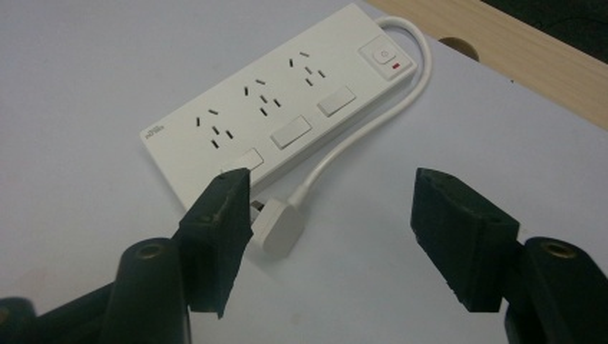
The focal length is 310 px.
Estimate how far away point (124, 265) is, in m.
0.063
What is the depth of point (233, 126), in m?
0.235
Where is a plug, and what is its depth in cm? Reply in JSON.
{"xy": [277, 225], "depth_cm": 20.2}
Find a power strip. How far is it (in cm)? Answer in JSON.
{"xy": [263, 119], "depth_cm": 23.7}
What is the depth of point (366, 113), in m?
0.258
